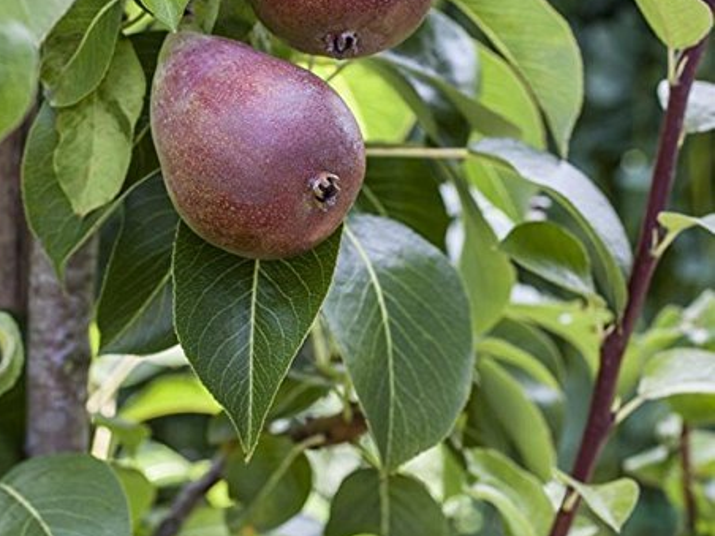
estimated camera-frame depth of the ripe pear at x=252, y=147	67 centimeters
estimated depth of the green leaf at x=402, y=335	81 centimeters
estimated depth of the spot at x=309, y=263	72 centimeters
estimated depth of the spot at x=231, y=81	69 centimeters
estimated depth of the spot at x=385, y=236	83 centimeters
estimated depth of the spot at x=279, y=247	69 centimeters
